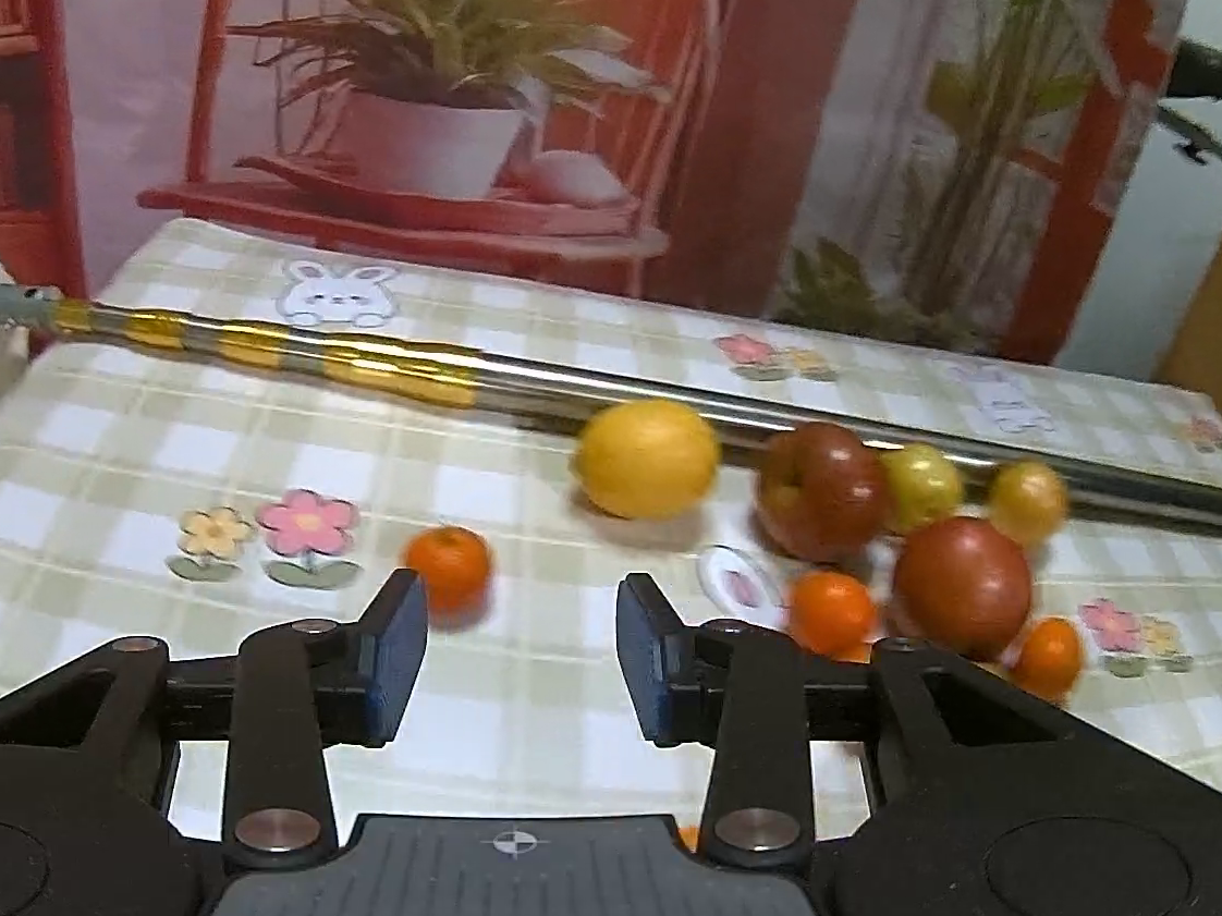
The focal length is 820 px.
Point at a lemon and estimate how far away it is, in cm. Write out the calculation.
Location: (644, 459)
Endpoints: (573, 459), (719, 459)
Apparent span = 719 − 573 = 146 px
Physical span ≈ 6.3 cm
Depth = focal length × physical span ÷ apparent span = 820 × 6.3 ÷ 146 = 35.4 cm
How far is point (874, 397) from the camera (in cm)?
48.3
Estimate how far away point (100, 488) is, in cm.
32.6
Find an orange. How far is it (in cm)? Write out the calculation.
Location: (451, 557)
Endpoints: (431, 529), (474, 606)
Apparent span = √((474 − 431)² + (606 − 529)²) = 88 px
Physical span ≈ 3.3 cm
Depth = focal length × physical span ÷ apparent span = 820 × 3.3 ÷ 88 = 30.8 cm
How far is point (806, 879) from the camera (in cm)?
5.6
